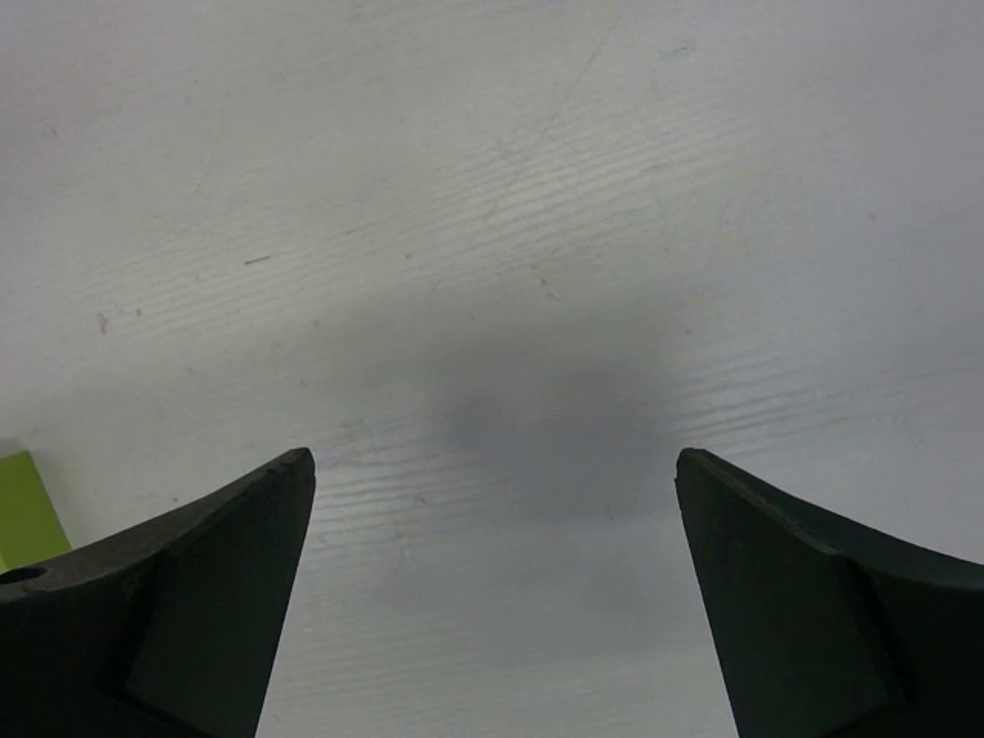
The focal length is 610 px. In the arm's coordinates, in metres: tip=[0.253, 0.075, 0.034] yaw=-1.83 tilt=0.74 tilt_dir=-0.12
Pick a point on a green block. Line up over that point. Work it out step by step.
Green block: pixel (33, 537)
Where the gripper would land: (519, 412)
Error right in the image ≈ -0.171 m
Error up in the image ≈ -0.046 m
Image right, in the arm's axes = (cos(yaw), sin(yaw)) = (cos(-1.83), sin(-1.83)) = (-0.256, -0.967)
Image up, in the arm's axes = (-sin(yaw), cos(yaw)) = (0.967, -0.256)
Move = error right * image right + error up * image up = -0.171 * (-0.256, -0.967) + (-0.046) * (0.967, -0.256) = (-0.001, 0.177) m
Target = tip + move = (0.253, 0.075) + (-0.001, 0.177) = (0.252, 0.252) m
Length of the move = sqrt((-0.001)^2 + 0.177^2) = 0.177 m
Already lined up (within 0.02 m)? 0.177 >= 0.02, so no
